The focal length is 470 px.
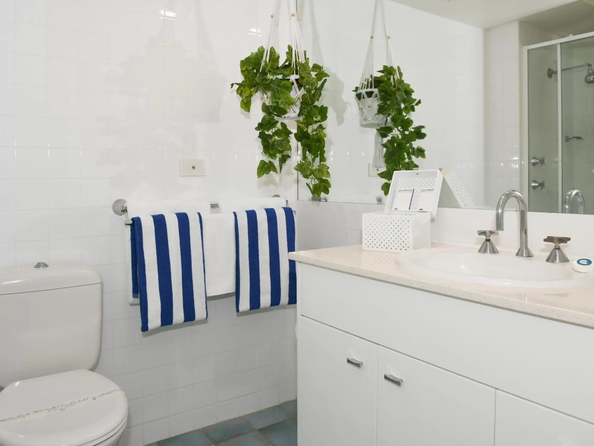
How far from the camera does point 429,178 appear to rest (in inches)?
64.3

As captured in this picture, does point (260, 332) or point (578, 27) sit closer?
point (578, 27)

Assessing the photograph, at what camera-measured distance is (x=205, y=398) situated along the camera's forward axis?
6.80ft

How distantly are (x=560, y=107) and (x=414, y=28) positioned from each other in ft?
2.31

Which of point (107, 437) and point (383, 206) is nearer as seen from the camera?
point (107, 437)

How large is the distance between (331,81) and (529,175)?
108 centimetres

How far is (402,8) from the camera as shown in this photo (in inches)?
73.4

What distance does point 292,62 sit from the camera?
1960mm

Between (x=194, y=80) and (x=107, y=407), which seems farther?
(x=194, y=80)

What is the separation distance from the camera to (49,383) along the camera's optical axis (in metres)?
1.48

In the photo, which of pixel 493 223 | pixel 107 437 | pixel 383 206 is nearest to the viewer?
pixel 107 437

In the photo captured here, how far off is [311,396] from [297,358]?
1.16ft

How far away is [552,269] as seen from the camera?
1.23 meters

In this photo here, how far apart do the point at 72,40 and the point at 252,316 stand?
1358 mm

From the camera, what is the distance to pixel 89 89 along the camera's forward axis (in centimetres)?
175

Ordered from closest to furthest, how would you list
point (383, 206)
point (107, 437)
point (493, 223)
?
point (107, 437) < point (493, 223) < point (383, 206)

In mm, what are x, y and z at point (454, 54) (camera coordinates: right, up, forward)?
(549, 589, 1634)

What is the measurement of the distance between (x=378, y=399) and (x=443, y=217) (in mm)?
704

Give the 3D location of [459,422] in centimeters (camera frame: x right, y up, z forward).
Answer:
(36, -45, 105)

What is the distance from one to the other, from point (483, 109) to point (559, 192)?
0.37 meters

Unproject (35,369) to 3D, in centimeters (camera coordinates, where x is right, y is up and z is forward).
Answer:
(-88, -49, 155)

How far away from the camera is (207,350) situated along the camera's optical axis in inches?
81.4

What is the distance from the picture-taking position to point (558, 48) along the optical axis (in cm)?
133
